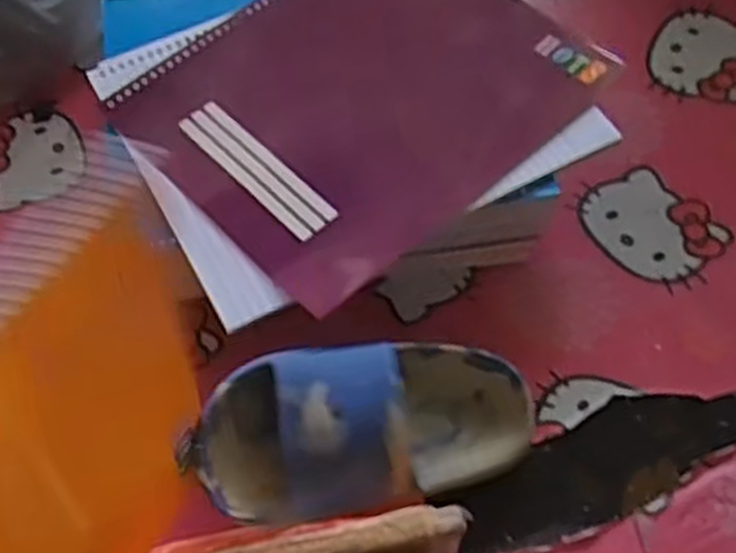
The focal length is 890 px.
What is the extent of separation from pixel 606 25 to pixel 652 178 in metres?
0.14

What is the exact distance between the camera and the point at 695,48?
0.64 m

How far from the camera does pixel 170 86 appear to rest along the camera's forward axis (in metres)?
0.53

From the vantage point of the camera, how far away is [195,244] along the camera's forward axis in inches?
18.67

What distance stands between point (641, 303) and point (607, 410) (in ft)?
0.24

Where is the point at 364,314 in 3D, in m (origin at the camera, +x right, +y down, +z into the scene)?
(-0.003, 0.023, 0.526)

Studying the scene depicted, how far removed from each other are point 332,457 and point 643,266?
24.5 centimetres

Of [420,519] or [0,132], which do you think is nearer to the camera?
[420,519]

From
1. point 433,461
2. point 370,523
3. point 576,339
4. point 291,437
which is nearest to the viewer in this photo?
point 370,523

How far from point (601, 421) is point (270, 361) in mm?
191

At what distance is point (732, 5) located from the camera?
0.66 m

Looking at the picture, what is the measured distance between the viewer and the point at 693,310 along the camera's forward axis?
21.08 inches

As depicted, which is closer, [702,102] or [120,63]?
[120,63]

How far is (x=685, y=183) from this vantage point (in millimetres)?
584

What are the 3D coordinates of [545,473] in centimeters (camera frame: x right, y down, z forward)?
(9.5, 10.6, 48.3)

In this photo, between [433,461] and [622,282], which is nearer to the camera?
[433,461]

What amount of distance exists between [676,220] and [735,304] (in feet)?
0.21

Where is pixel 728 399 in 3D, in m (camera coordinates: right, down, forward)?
(0.200, 0.069, 0.506)

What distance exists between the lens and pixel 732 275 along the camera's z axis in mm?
547

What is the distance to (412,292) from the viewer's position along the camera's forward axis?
0.54m

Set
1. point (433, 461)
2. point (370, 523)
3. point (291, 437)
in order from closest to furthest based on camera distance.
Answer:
point (370, 523) → point (291, 437) → point (433, 461)

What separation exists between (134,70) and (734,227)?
1.248 ft

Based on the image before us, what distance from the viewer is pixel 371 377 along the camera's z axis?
42.8cm
